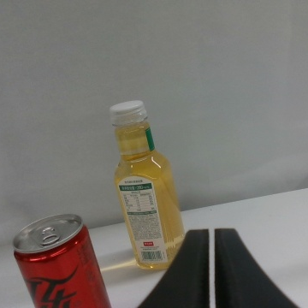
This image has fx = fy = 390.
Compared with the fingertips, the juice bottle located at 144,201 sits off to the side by 7.0 cm left.
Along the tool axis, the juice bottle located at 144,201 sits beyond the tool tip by 29.5 cm.
